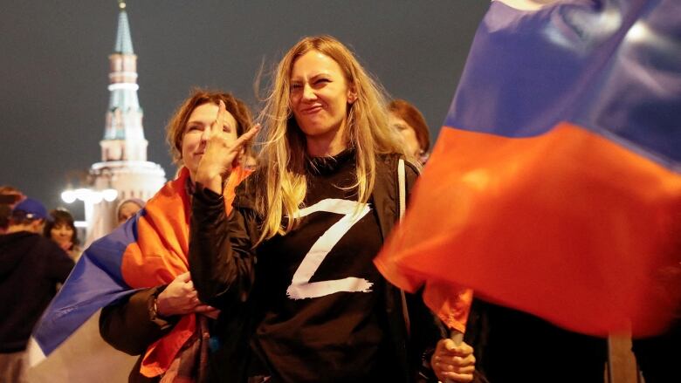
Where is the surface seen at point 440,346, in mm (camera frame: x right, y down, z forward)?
(295, 459, 2678)

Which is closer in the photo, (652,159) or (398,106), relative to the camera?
(652,159)

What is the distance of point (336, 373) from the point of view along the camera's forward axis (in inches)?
109

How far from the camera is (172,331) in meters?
3.37

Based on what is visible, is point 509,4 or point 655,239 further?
point 509,4

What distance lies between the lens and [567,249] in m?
2.18

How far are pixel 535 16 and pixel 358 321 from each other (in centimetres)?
105

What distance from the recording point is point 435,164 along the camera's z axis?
2516 mm

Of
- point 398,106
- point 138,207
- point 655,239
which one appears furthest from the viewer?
point 138,207

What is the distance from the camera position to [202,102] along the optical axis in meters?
3.73

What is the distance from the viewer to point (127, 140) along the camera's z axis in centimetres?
7362

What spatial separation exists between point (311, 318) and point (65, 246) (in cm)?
455

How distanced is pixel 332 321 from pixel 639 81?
1195 millimetres

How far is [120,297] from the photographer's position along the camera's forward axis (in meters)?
3.50

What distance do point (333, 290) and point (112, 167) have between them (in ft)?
242

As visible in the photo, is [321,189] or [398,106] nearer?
[321,189]

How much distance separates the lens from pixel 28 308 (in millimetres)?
5660

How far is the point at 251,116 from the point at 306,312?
115 cm

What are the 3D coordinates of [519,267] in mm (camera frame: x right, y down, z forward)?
(445, 189, 2252)

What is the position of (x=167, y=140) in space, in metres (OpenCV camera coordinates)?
(-0.75, -0.22, 3.93)

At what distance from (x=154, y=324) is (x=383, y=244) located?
1.00 m

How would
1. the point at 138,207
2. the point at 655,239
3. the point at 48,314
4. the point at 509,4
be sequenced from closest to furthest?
the point at 655,239 < the point at 509,4 < the point at 48,314 < the point at 138,207

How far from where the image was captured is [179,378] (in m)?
3.27
